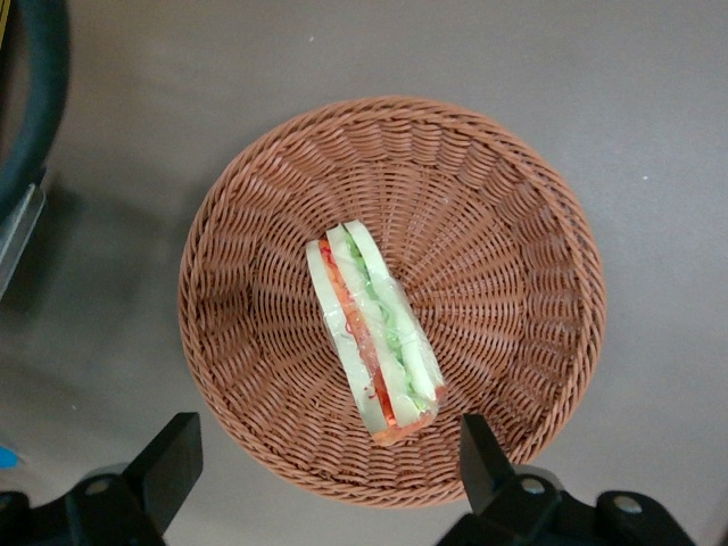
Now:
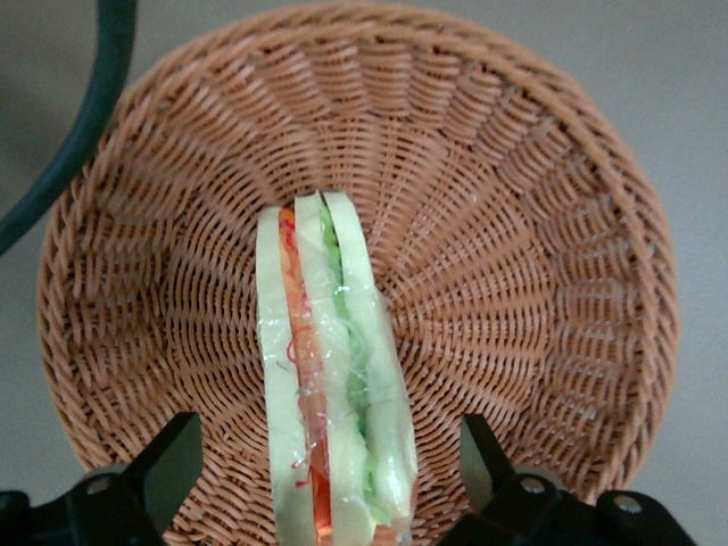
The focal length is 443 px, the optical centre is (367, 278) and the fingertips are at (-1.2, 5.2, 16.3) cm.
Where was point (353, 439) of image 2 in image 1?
[395, 366]
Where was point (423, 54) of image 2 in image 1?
[385, 122]
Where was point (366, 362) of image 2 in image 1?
[394, 322]
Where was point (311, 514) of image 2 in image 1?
[381, 412]
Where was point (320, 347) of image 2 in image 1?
[364, 320]
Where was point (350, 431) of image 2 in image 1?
[393, 362]
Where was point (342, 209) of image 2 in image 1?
[359, 231]
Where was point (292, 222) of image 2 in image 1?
[328, 247]
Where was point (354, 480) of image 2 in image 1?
[401, 387]
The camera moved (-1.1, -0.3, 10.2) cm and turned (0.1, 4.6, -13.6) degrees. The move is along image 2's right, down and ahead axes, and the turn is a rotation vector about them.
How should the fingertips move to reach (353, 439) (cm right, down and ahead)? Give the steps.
In image 1: (395, 366)
Lens distortion: small
With the camera's turn undone = (395, 366) rotated by (-0.1, -4.6, 13.6) degrees = (338, 367)
Parallax in y = 367 - 439 = -72 px
Pixels from centre = 367 - 278 = 89 px
Depth = (focal length * move down - pixels from centre * move ahead) / parallax = (443 * (-0.3) - 89 * 10.2) / (-72) = (-132.9 - 907.8) / (-72) = -1040.7 / (-72) = 14.5 cm
Right of the camera = (x - centre x) * depth / focal length = (353 - 367) * 14.5 / 443 = -0.5 cm
Down from the camera = (y - centre y) * depth / focal length = (439 - 278) * 14.5 / 443 = 5.3 cm
From the fingertips = (right, down, depth) - fingertips = (-0.5, 5.3, 14.5) - (-1.2, 5.2, 16.3) = (0.7, 0.1, -1.8) cm
Between the fingers? yes
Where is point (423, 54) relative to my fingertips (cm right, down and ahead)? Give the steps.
In image 1: (385, 122)
Lens distortion: small
With the camera's turn undone = (385, 122) rotated by (-0.1, -4.6, 13.6) degrees = (386, 128)
Parallax in y = 128 - 54 = 74 px
Pixels from centre = 128 - 278 = -150 px
Depth = (focal length * move down - pixels from centre * move ahead) / parallax = (443 * (-0.3) - (-150) * 10.2) / 74 = (-132.9 - (-1530)) / 74 = 1397.1 / 74 = 18.9 cm
Right of the camera = (x - centre x) * depth / focal length = (423 - 367) * 18.9 / 443 = 2.4 cm
Down from the camera = (y - centre y) * depth / focal length = (54 - 278) * 18.9 / 443 = -9.6 cm
From the fingertips = (right, down, depth) - fingertips = (2.4, -9.6, 18.9) - (-1.2, 5.2, 16.3) = (3.6, -14.8, 2.6) cm
Between the fingers? no
